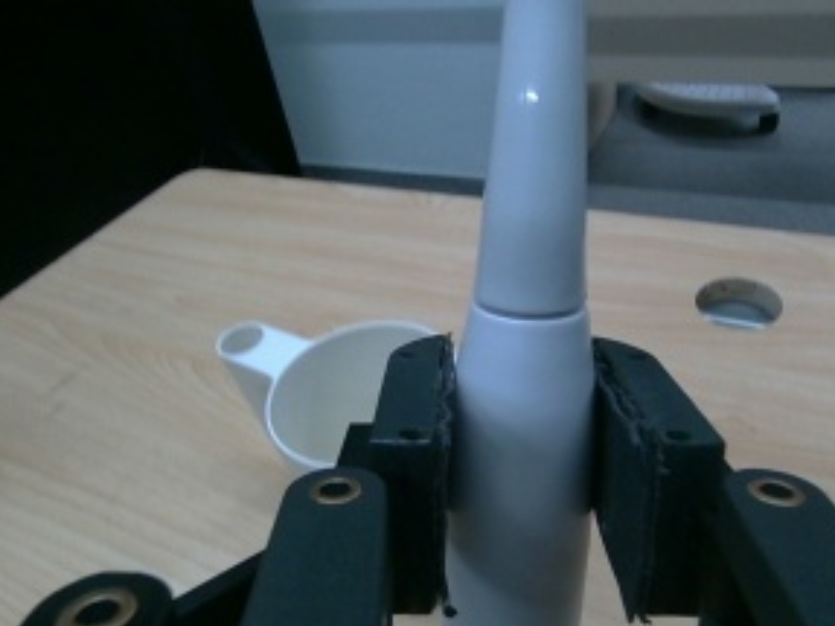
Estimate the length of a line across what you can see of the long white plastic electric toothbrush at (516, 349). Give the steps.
Actual size ≈ 1.8 cm
Edge pixels: (461, 346), (589, 353)
Size in pixels = √((589 - 461)² + (353 - 346)²) = 128 px
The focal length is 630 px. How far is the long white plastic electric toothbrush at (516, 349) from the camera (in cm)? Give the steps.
Distance from the camera = focal length · actual size / size in pixels = 630 · 1.8 / 128 = 8.9 cm
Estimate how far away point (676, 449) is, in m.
0.072
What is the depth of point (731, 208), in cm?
147.3
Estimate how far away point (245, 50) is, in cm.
149.2
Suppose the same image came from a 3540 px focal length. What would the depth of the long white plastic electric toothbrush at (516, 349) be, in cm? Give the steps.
Distance from the camera = focal length · actual size / size in pixels = 3540 · 1.8 / 128 = 49.8 cm
